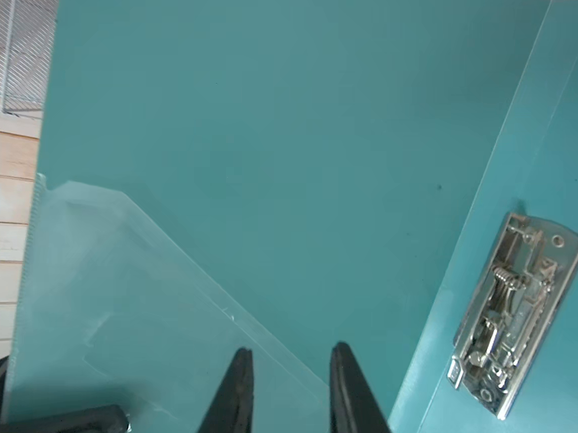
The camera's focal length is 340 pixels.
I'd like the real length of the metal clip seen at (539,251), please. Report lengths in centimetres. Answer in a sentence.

Physically, the metal clip seen at (539,251) is about 9.9 centimeters in length.

